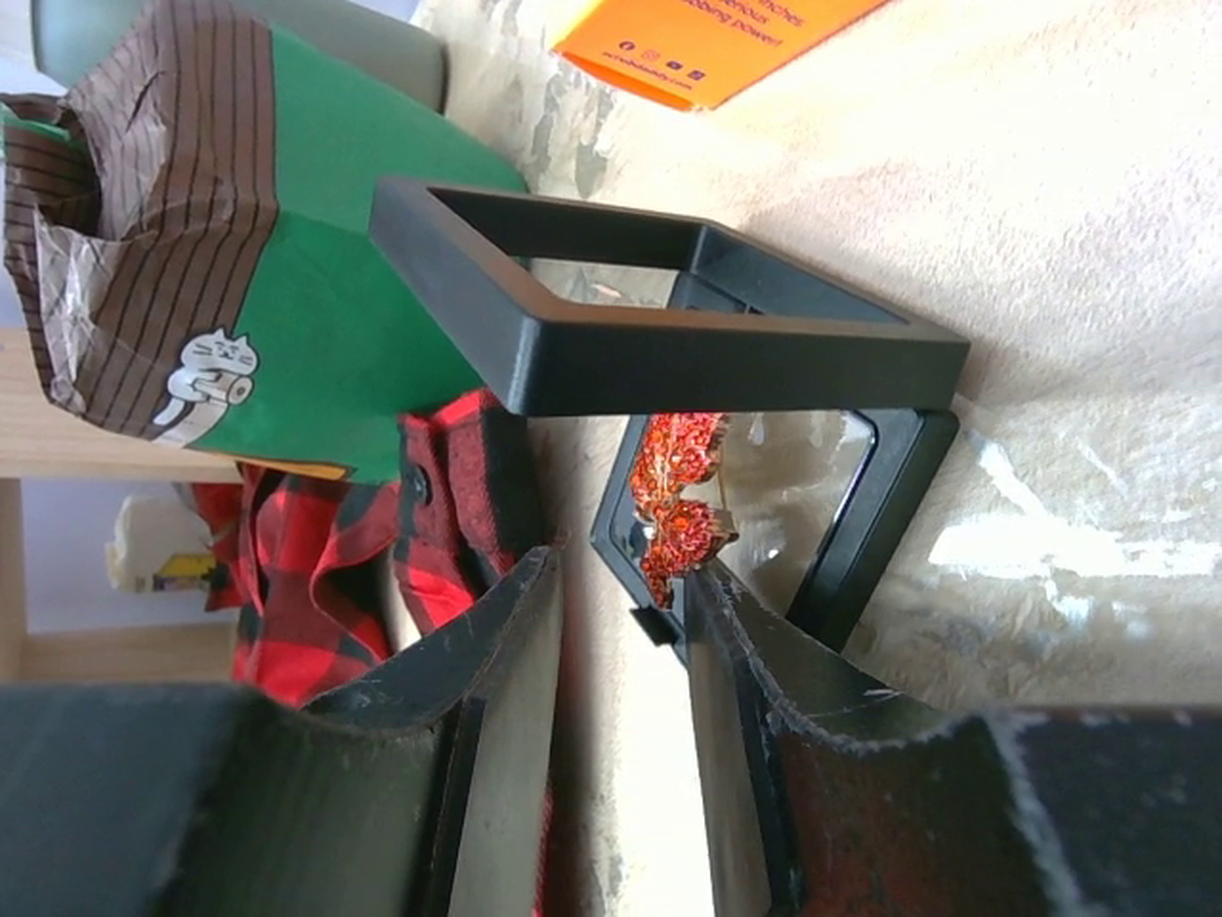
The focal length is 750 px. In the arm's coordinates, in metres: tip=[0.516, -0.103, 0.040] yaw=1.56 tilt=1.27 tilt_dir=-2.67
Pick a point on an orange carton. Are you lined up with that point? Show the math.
Orange carton: at (684, 56)
Going straight down, the gripper lands at: (636, 560)
Error right in the picture ≈ 0.020 m
Error up in the picture ≈ 0.099 m
Picture right, in the arm's axes = (cos(yaw), sin(yaw)) = (cos(1.56), sin(1.56)) = (0.011, 1.000)
Picture up, in the arm's axes = (-sin(yaw), cos(yaw)) = (-1.000, 0.011)
Move = error right × picture right + error up × picture up = 0.020 × (0.011, 1.000) + 0.099 × (-1.000, 0.011) = (-0.099, 0.021) m
New position = tip + move = (0.516, -0.103) + (-0.099, 0.021) = (0.417, -0.082) m
Length of the move = √((-0.099)² + 0.021²) = 0.101 m
Lined up (within 0.02 m)? 0.101 ≥ 0.02, so no
